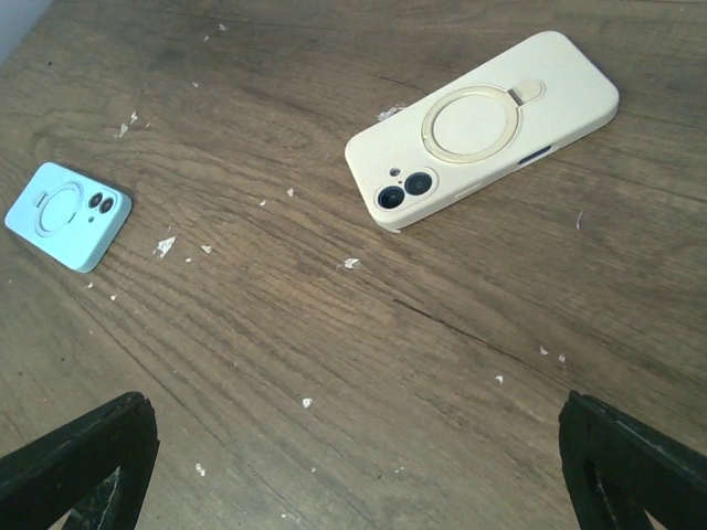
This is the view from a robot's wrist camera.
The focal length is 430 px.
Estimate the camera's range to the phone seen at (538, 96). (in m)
Around 0.247m
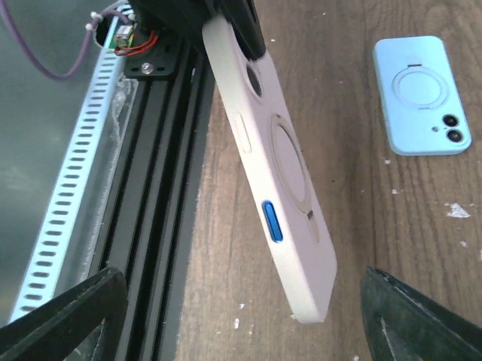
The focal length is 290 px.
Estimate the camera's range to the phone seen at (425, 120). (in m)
Around 0.304m
